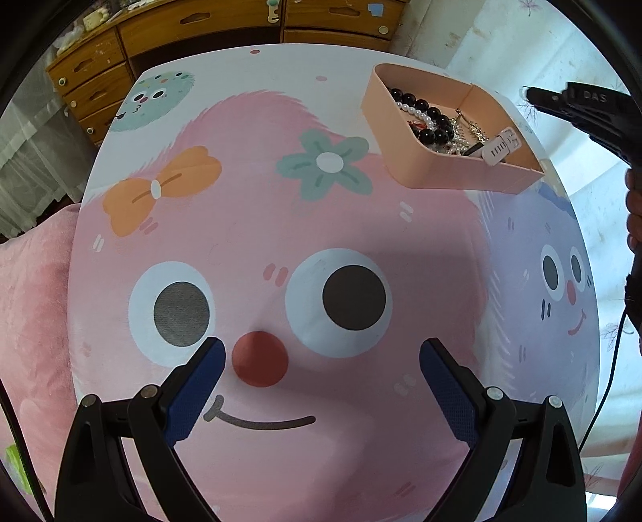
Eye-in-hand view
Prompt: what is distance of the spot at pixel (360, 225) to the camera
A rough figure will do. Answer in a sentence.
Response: The camera sees the spot at pixel (360, 225) at a depth of 167 mm.

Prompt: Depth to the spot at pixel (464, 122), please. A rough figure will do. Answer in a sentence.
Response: The spot at pixel (464, 122) is at a depth of 215 mm.

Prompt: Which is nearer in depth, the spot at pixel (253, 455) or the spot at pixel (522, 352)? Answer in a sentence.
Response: From the camera's viewpoint, the closer of the spot at pixel (253, 455) and the spot at pixel (522, 352) is the spot at pixel (253, 455).

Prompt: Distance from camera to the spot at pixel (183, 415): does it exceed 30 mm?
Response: yes

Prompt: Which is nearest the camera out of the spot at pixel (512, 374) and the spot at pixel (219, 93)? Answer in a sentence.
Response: Looking at the spot at pixel (512, 374) and the spot at pixel (219, 93), what sits nearer the lens is the spot at pixel (512, 374).

